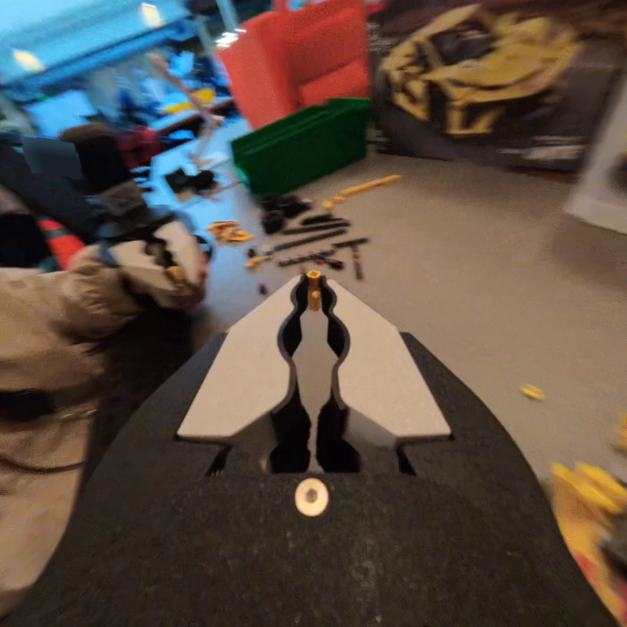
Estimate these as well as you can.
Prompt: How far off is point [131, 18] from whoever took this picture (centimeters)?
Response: 445.9

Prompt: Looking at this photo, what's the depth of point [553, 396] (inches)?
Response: 7.3

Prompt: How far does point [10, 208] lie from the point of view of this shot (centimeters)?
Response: 245.2

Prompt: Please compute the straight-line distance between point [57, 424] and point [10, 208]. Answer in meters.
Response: 3.425

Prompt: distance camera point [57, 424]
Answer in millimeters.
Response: 289

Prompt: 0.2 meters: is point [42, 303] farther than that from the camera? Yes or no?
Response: Yes.

